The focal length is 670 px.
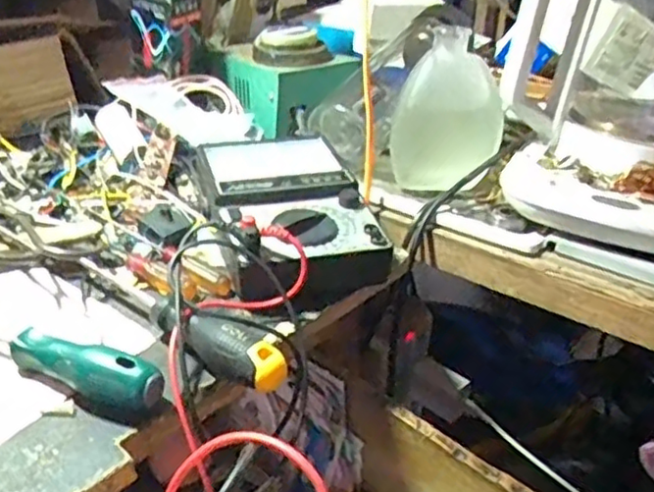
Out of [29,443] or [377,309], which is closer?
[29,443]

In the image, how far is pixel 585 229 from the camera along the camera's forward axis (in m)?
0.49

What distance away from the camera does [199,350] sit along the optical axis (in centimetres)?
38.3

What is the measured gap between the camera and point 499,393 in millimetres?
856

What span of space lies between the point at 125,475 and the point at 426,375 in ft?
1.17

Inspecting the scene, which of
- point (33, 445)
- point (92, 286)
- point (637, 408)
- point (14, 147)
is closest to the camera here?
point (33, 445)

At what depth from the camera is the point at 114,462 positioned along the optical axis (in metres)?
0.32

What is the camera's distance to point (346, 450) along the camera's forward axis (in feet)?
1.69

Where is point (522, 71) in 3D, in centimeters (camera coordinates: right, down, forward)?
(14.9, -13.3, 53.2)

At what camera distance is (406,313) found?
0.60 m

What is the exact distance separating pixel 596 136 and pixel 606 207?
0.247 ft

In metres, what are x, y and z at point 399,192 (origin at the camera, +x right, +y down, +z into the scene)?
(0.061, -0.045, 0.580)

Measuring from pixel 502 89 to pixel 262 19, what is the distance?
28.6 centimetres

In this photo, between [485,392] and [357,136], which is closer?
[357,136]

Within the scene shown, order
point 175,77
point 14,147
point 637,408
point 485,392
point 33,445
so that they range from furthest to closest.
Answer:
point 485,392, point 637,408, point 175,77, point 14,147, point 33,445

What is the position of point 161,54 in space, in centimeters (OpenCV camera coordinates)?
(-16.0, -18.3, 64.3)

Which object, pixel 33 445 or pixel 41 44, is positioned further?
pixel 41 44

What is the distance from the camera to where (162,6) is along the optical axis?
616mm

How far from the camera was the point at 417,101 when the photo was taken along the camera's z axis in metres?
0.55

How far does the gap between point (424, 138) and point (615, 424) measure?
43.2 centimetres

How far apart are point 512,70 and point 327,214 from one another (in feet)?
0.63

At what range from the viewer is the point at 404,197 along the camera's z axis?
22.15 inches

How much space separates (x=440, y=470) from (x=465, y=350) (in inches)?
15.93
